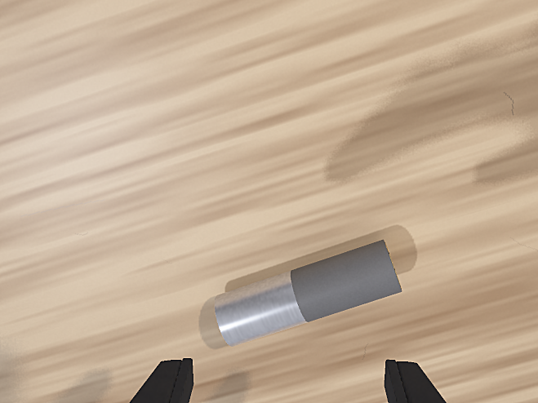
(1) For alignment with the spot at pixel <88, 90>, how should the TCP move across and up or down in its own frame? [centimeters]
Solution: left by 7.4; up by 5.5
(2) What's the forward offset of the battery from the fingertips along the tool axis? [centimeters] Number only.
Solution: 7.3
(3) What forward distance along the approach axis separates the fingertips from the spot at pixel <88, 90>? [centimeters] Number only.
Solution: 9.3
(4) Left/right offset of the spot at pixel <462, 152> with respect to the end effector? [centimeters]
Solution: right by 6.5
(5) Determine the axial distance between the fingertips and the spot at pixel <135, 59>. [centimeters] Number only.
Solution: 9.3
